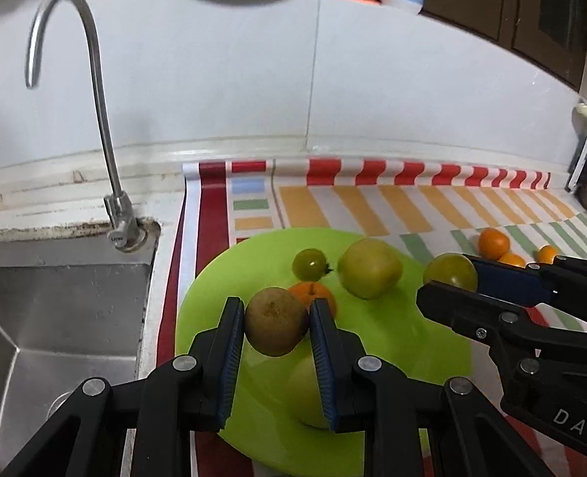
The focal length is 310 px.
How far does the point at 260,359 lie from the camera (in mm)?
196

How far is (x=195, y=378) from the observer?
7.3cm

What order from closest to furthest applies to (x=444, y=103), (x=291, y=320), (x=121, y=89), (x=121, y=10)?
(x=291, y=320) < (x=121, y=10) < (x=121, y=89) < (x=444, y=103)

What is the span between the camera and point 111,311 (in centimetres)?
23.8

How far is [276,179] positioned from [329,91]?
13.2 centimetres

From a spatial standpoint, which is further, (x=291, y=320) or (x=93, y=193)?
(x=93, y=193)

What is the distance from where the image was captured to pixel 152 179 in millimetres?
352

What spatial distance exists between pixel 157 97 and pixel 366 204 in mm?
286

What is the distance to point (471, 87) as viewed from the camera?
0.37 metres

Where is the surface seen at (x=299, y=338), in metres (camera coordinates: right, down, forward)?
(0.003, 0.039, 0.114)

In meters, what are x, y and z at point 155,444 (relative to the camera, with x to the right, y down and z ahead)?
(-0.028, 0.043, 0.048)

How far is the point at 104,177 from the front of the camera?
333mm

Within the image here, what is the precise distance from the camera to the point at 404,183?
427 mm

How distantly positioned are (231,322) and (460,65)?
45.2 centimetres

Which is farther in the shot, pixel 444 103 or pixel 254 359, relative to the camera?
pixel 444 103

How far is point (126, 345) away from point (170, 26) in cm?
32.1

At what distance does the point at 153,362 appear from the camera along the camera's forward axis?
0.623 feet
